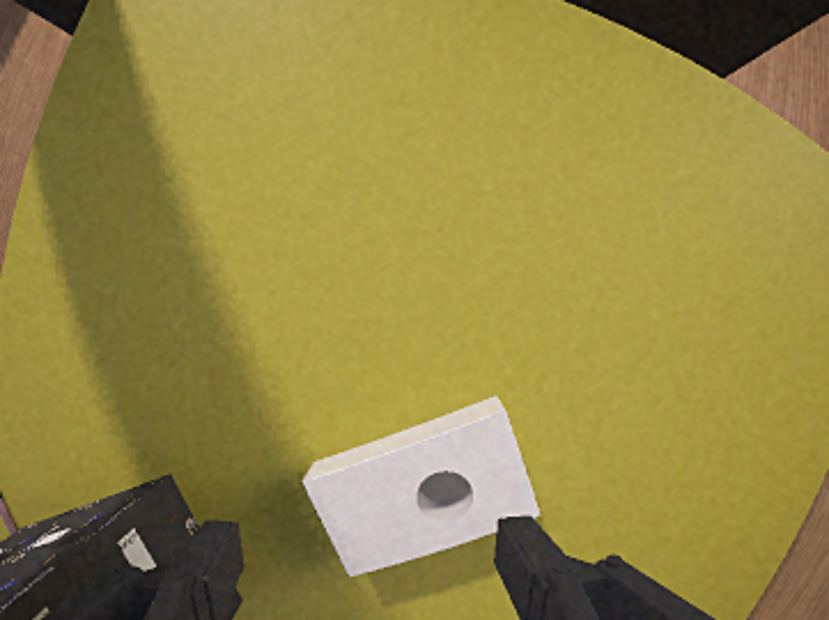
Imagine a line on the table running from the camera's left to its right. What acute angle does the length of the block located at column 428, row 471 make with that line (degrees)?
22
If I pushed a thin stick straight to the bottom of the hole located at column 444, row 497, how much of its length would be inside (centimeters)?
2.2
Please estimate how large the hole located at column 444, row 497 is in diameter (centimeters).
2.6
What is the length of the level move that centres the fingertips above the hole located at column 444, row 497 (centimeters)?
3.1
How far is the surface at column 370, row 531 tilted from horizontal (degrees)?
0
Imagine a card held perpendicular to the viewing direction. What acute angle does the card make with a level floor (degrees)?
4
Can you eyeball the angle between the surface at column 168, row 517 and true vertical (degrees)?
0
